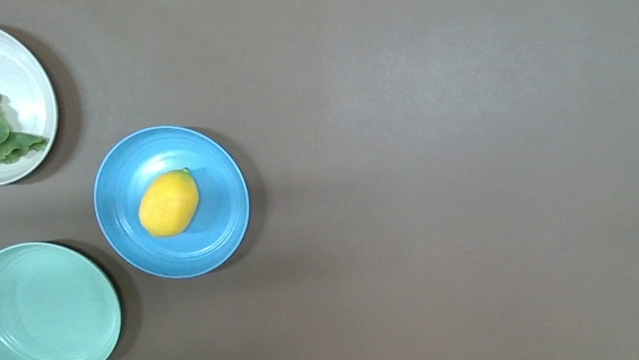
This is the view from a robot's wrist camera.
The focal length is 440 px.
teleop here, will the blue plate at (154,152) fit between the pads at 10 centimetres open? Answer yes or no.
No
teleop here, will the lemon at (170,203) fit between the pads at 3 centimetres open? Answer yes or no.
No
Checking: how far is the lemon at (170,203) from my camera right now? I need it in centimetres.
Somewhere near 52.7 centimetres.
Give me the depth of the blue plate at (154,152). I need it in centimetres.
About 57.2 centimetres.
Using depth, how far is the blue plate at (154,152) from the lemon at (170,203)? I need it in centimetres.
Just about 9.1 centimetres.
